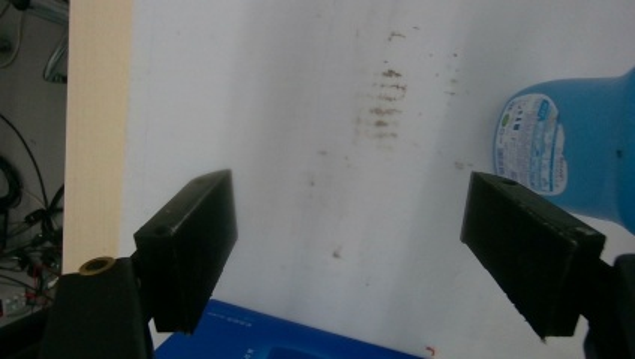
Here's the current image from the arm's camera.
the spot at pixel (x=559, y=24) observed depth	26.6 cm
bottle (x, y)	(x=575, y=150)
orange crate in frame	0
